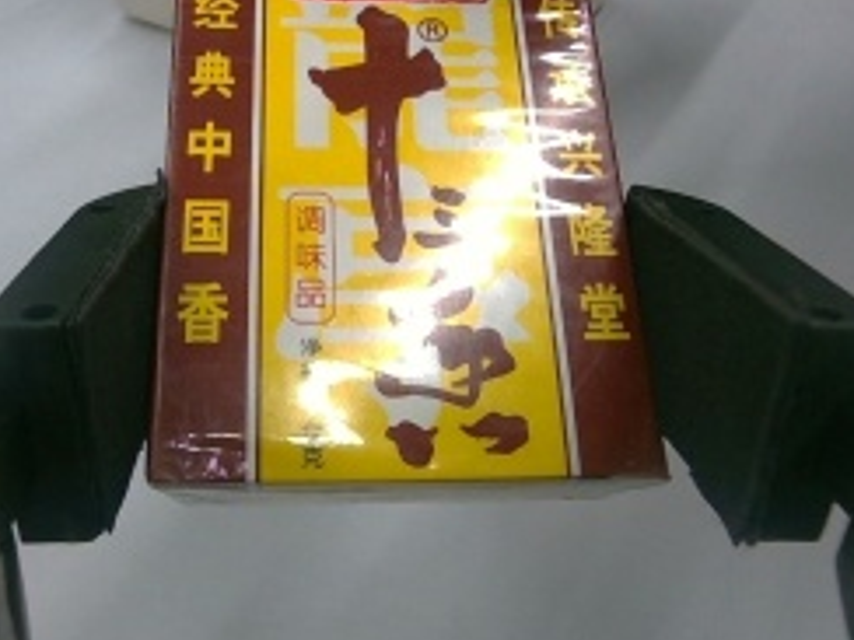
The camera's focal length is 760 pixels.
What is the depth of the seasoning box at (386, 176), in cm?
8.8
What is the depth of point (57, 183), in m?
0.291
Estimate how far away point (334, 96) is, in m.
0.090
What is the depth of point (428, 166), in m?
0.088
